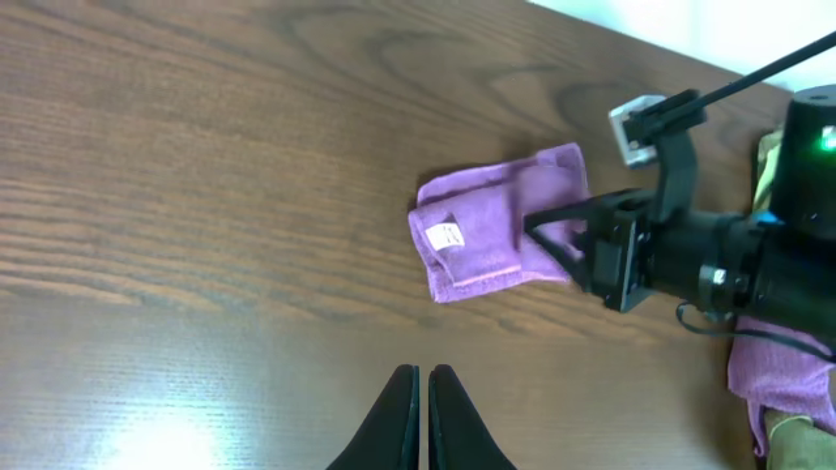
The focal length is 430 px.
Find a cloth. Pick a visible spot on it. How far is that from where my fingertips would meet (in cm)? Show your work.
Where the fingertips would meet: pixel (416, 386), depth ≈ 9.5 cm
Cloth: pixel (497, 242), depth ≈ 39.7 cm
Forward = object depth - fingertip depth = 39.7 - 9.5 = 30.2 cm
Right of the fingertips ≈ 7.2 cm
Down from the fingertips ≈ -2.8 cm
Straight-line distance = sqrt(forward^2 + right^2 + down^2) = sqrt(30.2^2 + 7.2^2 + (-2.8)^2) = 31.2 cm
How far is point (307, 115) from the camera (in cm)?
37.1
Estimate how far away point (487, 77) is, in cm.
43.2
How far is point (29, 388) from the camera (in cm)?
29.1
